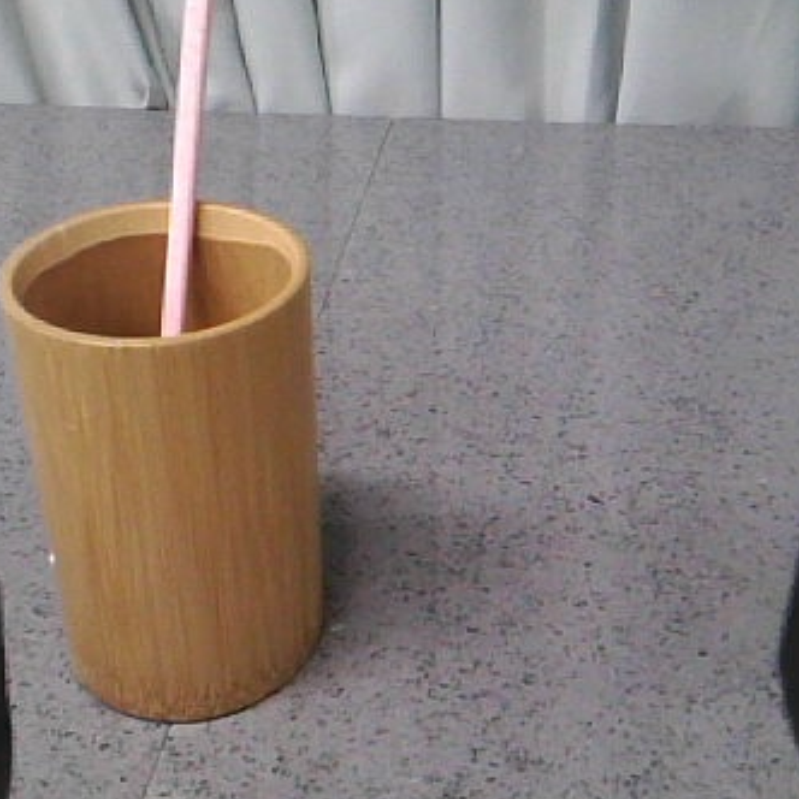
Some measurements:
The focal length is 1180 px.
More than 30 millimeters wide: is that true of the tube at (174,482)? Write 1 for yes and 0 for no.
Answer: 1
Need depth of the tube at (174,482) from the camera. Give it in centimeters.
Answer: 30.0 centimeters
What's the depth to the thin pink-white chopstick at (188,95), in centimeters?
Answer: 32.4 centimeters
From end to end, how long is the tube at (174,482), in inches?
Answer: 5.9 inches
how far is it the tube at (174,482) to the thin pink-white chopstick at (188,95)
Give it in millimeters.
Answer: 105 millimeters
